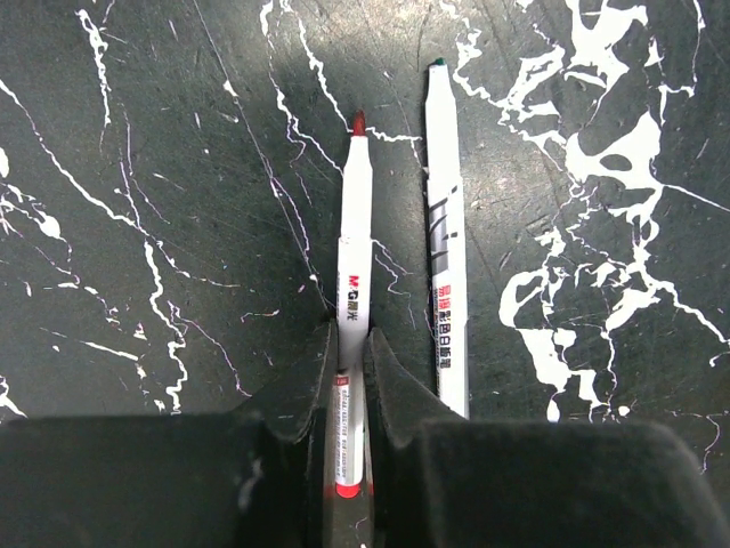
For the log: distance between the green-tipped pen at (x=445, y=252) and the red-tipped pen at (x=355, y=240), in millimeters? Just the number.
26
distance camera the green-tipped pen at (x=445, y=252)
[millimeters] Just the number.
131
what is distance of the spot at (x=570, y=313) to the camera
[millimeters] Just the number.
150
Hey, which is nearer the camera, the spot at (x=119, y=392) or the red-tipped pen at (x=355, y=240)?
red-tipped pen at (x=355, y=240)
closer one? the spot at (x=362, y=507) / the spot at (x=645, y=43)
spot at (x=645, y=43)
